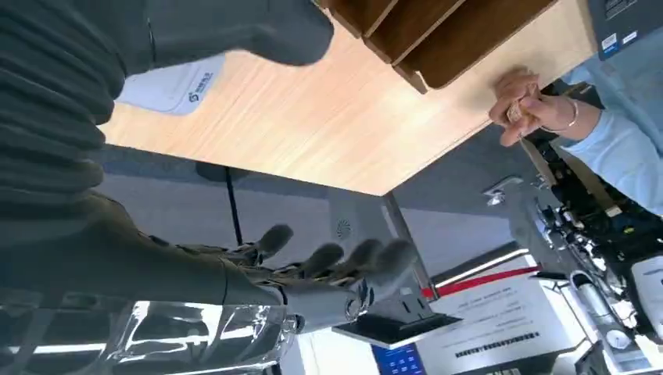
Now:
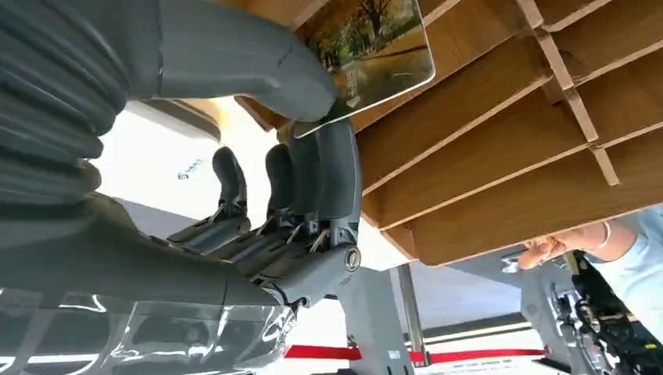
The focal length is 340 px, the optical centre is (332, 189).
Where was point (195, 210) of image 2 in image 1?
[203, 151]
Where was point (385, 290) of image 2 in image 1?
[385, 235]
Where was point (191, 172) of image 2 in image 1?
[200, 94]
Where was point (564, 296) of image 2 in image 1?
[548, 207]
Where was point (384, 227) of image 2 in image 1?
[396, 61]
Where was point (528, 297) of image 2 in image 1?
[515, 222]
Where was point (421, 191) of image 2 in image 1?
[422, 18]
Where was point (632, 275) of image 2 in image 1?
[603, 147]
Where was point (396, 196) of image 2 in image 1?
[400, 33]
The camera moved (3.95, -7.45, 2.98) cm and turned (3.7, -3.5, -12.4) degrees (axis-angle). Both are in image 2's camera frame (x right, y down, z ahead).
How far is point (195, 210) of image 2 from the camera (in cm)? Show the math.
Match in image 1: (203, 151)
Lens distortion: small
Without the rotation = (203, 151) rotated by (-3.7, 3.5, 12.4) degrees = (235, 150)
Shift in y = 150 - 210 = -60 px
Pixels from centre = 150 - 189 = -39 px
Depth = (focal length × move down - pixels from centre × move ahead) / shift = (340 × (-7.45) - (-39) × 2.98) / (-60) = (-2533 - (-116.22)) / (-60) = -2416.78 / (-60) = 40.3 cm
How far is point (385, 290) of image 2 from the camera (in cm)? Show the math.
Match in image 1: (385, 235)
Lens distortion: small
Without the rotation = (385, 235) rotated by (-3.7, 3.5, 12.4) degrees = (393, 271)
Shift in y = 271 - 290 = -19 px
Pixels from centre = 271 - 189 = 82 px
Depth = (focal length × move down - pixels from centre × move ahead) / shift = (340 × (-7.45) - 82 × 2.98) / (-19) = (-2533 - 244.36) / (-19) = -2777.36 / (-19) = 146.2 cm
